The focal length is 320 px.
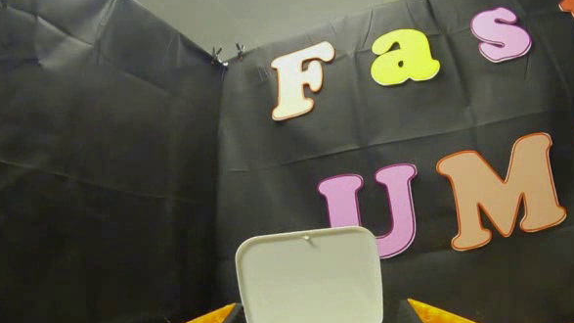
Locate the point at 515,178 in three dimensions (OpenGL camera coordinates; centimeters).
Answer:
(64.5, -6.0, -70.5)

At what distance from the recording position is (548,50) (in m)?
0.68

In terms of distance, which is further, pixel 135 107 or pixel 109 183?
pixel 135 107

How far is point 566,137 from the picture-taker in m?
0.62

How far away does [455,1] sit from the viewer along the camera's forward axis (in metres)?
0.91

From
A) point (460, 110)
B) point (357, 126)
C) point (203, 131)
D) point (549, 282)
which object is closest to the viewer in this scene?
point (549, 282)

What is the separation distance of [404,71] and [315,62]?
37.5 cm

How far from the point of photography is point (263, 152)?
1.20 m

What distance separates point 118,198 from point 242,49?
107.5 centimetres

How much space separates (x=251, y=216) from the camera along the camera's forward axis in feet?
3.75

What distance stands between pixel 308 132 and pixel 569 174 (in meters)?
0.90

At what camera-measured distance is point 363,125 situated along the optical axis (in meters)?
1.01

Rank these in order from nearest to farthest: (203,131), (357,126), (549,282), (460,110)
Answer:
1. (549,282)
2. (460,110)
3. (357,126)
4. (203,131)

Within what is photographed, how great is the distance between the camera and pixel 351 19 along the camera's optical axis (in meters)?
1.17

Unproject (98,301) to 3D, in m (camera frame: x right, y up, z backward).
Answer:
(-0.469, -0.384, -0.579)

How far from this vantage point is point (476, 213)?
2.474 feet

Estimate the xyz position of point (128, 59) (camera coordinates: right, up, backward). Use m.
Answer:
(-0.513, 0.360, -0.847)

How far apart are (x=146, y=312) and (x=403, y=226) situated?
2.649 ft

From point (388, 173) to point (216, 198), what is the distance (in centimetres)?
67.5

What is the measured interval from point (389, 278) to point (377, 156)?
1.458 feet

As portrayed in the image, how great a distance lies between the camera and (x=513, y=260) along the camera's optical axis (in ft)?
2.17

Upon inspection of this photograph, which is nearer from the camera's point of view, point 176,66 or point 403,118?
point 403,118

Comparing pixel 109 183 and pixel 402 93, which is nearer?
pixel 109 183
